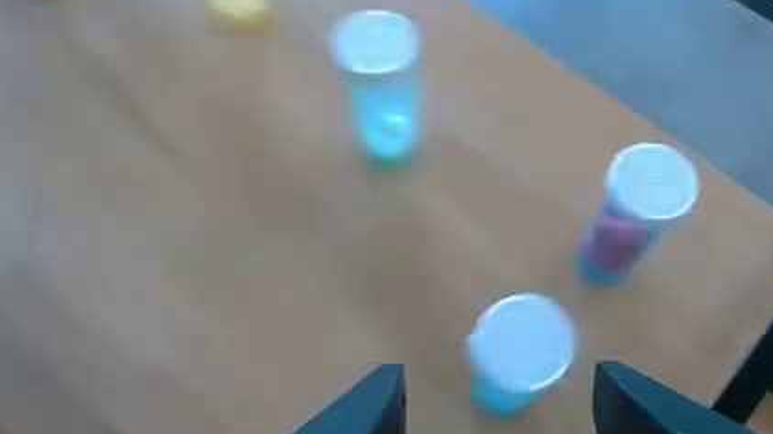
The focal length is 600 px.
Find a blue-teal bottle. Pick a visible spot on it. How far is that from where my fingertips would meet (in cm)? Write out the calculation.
Where the fingertips would meet: at (509, 385), depth ≈ 10.9 cm
Blue-teal bottle: at (519, 349), depth ≈ 16.6 cm
Forward = object depth - fingertip depth = 16.6 - 10.9 = 5.7 cm
Right of the fingertips ≈ 0.8 cm
Down from the fingertips ≈ 0.0 cm
Distance = √(forward² + right² + down²) = √(5.7² + 0.8² + 0.0²) = 5.8 cm
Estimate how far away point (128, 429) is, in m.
0.35
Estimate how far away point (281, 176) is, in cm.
24.9
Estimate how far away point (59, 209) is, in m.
0.40
